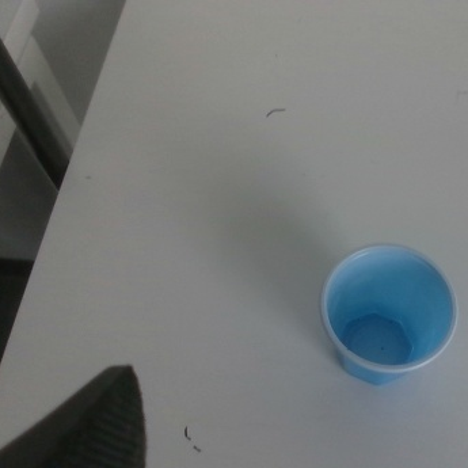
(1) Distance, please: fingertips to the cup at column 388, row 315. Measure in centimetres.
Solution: 28.3 centimetres
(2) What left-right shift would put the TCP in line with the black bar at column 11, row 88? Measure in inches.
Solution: left: 7.8 inches
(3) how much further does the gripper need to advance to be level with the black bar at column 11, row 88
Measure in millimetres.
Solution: 303 millimetres
